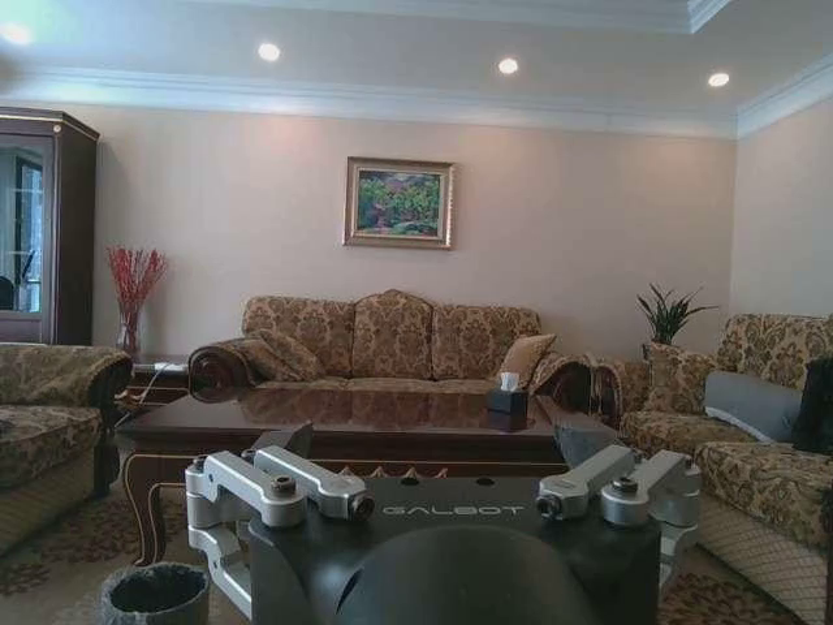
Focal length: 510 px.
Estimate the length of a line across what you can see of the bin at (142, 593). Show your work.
Physical size ≈ 21.7 cm
Edges: (102, 593), (208, 593)
Apparent size = 208 − 102 = 106 px
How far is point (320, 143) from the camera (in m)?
3.70
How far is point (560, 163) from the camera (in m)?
3.79
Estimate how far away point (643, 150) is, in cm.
383.5
